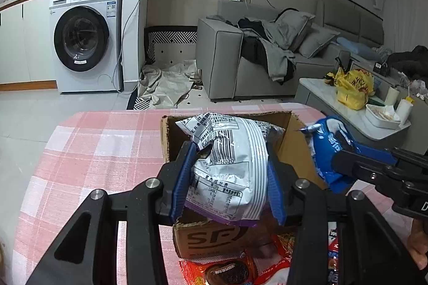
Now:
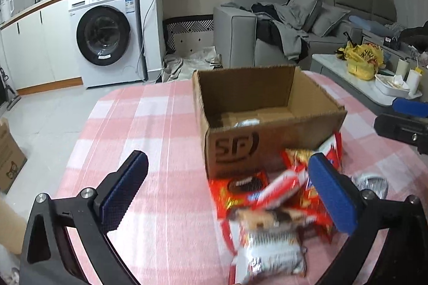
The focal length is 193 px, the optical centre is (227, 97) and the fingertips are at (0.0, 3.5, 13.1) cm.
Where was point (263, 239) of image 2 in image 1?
out of view
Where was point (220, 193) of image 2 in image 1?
[196, 281]
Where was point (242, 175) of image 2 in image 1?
[223, 258]
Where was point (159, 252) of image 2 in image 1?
out of view
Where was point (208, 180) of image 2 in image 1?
[180, 261]
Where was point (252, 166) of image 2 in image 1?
[236, 245]
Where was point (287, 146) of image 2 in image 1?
[280, 232]
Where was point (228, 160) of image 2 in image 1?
[205, 246]
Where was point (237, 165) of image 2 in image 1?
[217, 248]
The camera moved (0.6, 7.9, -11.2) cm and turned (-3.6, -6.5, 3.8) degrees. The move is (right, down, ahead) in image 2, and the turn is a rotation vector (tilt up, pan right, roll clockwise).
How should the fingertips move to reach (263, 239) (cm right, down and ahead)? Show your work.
In image 1: out of view, so can't triangulate
Depth by eye ≈ 19.3 cm
Right of the camera ≈ 4.6 cm
Down from the camera ≈ 18.1 cm
Offset = (right, down, depth) - fingertips = (4.6, 18.1, 19.3) - (0.0, 3.5, 13.1) = (4.6, 14.6, 6.2) cm
Would closing now pinch that exact spot? no
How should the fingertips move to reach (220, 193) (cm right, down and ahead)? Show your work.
In image 1: (196, 281)
Lens distortion: too large to triangulate
Depth by eye ≈ 29.7 cm
Right of the camera ≈ -1.2 cm
Down from the camera ≈ 16.2 cm
Offset = (right, down, depth) - fingertips = (-1.2, 16.2, 29.7) - (0.0, 3.5, 13.1) = (-1.2, 12.7, 16.6) cm
Would closing now pinch that exact spot? no
